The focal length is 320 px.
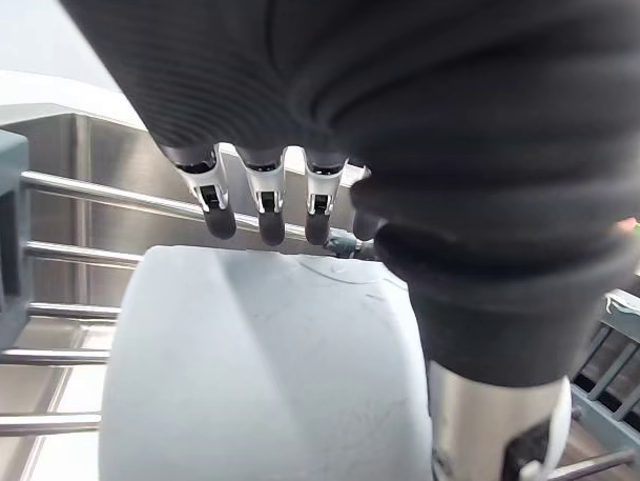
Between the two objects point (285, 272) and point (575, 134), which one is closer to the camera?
point (575, 134)

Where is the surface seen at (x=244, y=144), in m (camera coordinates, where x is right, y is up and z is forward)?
(-0.022, 0.027, 0.093)

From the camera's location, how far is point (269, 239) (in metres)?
0.18

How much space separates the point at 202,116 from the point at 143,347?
0.06m

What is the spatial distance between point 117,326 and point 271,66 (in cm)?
8.2

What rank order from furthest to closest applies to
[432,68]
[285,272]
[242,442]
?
[285,272] → [242,442] → [432,68]

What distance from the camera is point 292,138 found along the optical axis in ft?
0.30

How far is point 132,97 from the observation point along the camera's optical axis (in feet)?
0.27

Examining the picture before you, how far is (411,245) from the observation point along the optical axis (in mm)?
63

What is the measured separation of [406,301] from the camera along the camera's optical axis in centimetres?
11.3

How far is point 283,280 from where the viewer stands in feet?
0.36

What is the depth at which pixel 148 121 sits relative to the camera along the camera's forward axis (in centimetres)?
9.1

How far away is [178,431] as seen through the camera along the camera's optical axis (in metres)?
0.08

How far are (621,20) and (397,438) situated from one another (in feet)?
0.32

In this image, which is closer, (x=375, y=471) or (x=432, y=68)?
(x=432, y=68)

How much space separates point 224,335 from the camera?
90mm

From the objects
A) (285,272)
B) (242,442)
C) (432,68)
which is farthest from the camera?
(285,272)

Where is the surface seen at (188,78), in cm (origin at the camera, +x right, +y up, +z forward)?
(-2.7, 3.3, 6.8)

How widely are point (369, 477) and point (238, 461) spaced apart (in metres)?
0.03

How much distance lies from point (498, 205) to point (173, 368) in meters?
0.08

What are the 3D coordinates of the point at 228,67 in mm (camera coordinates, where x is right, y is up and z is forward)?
(-18, 33, 64)

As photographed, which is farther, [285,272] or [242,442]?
[285,272]

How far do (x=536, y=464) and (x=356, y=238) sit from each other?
12.8cm
